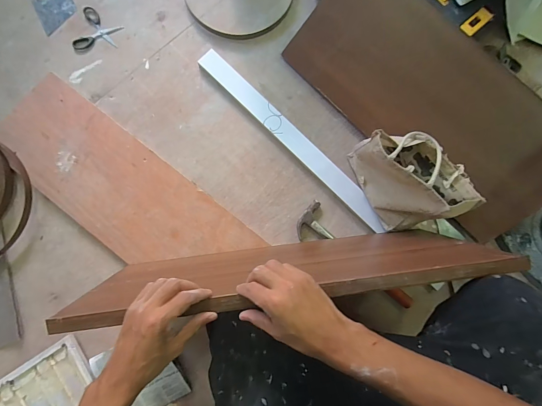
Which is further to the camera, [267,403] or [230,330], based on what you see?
[230,330]

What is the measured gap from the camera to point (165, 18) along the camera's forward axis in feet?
2.598

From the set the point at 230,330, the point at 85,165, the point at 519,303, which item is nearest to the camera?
the point at 519,303

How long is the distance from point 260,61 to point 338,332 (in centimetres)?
69.8

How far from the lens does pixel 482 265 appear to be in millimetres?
457

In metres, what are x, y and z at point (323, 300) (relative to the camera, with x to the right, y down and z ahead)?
(0.066, 0.123, 0.396)

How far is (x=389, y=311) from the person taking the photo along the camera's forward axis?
2.490 feet

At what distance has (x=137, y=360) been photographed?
1.217 feet

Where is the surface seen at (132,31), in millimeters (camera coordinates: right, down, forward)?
(-370, -460, 782)

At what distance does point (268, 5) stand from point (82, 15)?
1.634ft

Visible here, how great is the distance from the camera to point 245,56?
0.804 metres

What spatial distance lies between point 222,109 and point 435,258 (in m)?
0.580

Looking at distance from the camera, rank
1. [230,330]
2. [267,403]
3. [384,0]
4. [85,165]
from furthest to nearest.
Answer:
[85,165]
[384,0]
[230,330]
[267,403]

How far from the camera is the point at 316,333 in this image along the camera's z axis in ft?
1.212

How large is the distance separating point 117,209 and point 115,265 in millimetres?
134

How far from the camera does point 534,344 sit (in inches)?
15.67

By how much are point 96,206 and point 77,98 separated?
27.9 cm

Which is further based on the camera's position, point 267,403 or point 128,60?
point 128,60

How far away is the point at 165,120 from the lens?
76.2 centimetres

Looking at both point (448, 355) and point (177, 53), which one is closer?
point (448, 355)

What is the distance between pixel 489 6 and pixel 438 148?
0.404 m

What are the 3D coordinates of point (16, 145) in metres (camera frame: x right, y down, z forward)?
(-0.616, -0.139, 0.713)

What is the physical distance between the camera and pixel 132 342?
375mm
